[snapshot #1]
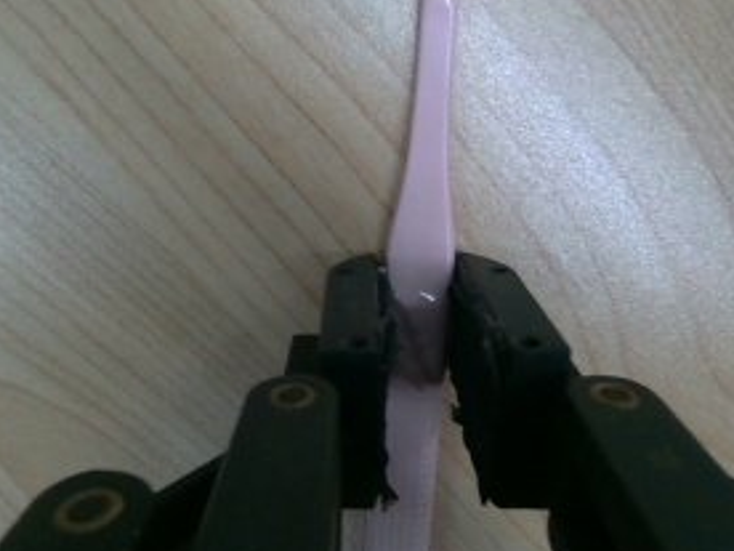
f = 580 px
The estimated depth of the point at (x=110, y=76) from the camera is 101 mm.
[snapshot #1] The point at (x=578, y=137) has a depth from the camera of 103 mm.
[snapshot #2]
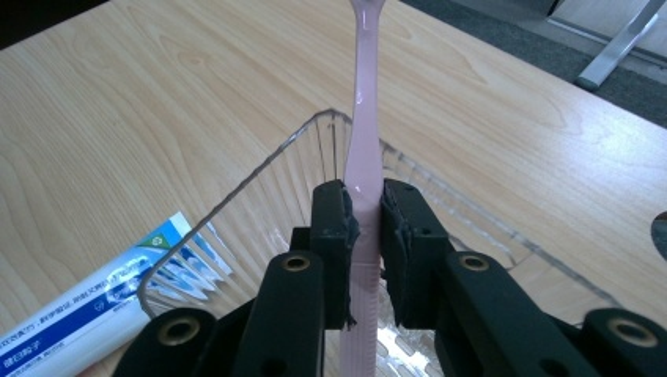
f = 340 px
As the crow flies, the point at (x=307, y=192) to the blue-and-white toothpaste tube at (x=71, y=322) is 147 mm.
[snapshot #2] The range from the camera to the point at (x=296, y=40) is 330 mm.
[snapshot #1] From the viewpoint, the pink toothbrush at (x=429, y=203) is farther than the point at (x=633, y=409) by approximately 35 mm.
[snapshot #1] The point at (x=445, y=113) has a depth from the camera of 102 mm.
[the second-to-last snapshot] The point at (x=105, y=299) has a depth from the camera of 111 mm.
